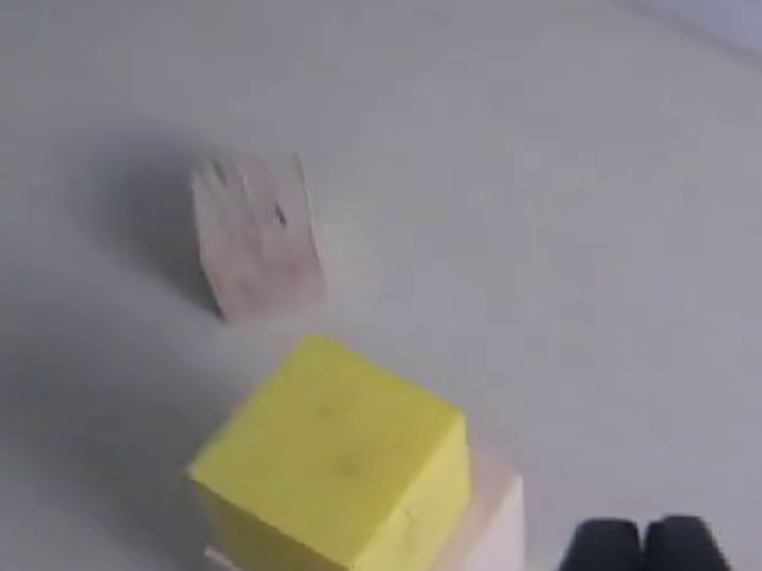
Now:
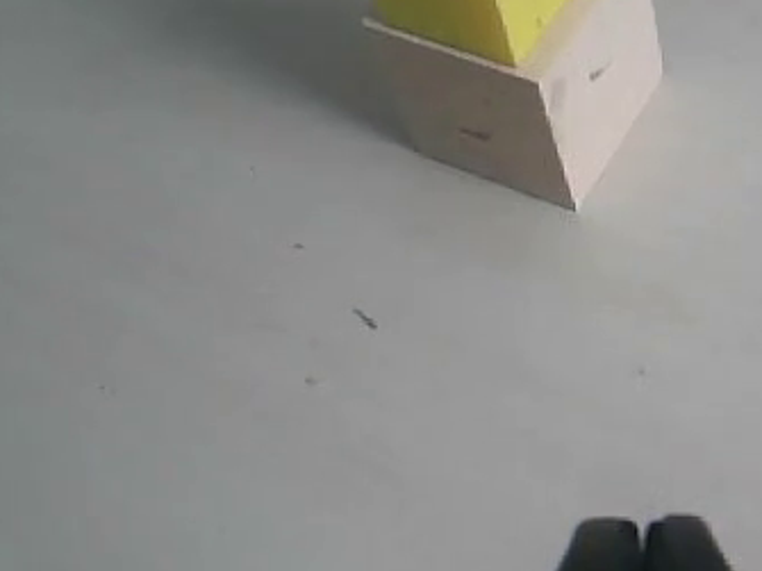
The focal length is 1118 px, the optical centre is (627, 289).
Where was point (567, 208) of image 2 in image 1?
out of view
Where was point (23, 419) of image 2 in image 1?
out of view
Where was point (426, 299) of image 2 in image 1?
out of view
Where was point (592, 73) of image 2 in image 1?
out of view
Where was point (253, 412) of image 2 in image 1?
out of view
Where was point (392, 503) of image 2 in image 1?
out of view
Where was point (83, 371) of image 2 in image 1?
out of view
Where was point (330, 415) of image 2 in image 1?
out of view
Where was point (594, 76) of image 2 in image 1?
out of view
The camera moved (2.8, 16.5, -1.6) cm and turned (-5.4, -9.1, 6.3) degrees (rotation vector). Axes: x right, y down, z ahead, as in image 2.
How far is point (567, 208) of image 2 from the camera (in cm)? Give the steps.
Match in image 1: out of view, so can't triangulate
Depth by eye ≈ 46.5 cm
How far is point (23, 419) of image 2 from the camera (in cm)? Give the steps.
Match in image 1: out of view, so can't triangulate
Depth by eye ≈ 44.9 cm
